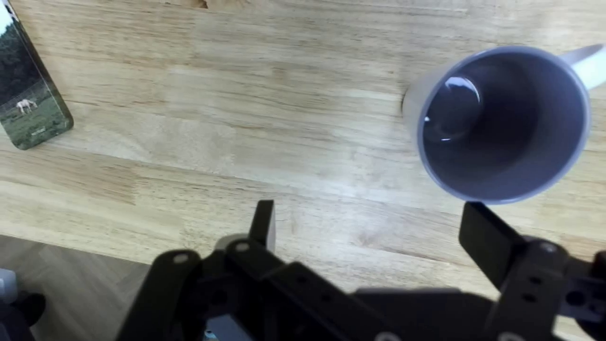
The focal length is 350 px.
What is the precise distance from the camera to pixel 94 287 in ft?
4.47

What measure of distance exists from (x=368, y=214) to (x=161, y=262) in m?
0.26

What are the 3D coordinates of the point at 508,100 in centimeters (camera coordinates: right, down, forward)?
(14.2, -5.0, 24.1)

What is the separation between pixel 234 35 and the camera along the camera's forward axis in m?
0.31

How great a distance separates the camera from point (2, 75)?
1.141 feet

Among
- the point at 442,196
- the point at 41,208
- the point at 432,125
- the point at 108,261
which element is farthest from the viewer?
the point at 108,261

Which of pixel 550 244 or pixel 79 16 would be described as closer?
pixel 550 244

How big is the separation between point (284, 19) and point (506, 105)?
0.19 metres

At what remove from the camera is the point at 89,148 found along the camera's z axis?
367mm

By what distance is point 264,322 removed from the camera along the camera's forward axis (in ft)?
0.32

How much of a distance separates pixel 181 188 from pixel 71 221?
14.6 centimetres

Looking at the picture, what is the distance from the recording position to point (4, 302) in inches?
52.03

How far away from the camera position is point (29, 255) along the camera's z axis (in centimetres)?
136.0

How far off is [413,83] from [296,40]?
0.11 m

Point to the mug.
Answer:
(504, 125)

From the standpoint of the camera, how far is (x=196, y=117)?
34.0cm

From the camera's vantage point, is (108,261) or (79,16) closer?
(79,16)

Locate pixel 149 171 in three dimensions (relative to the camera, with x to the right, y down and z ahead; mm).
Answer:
(-163, -1, 364)
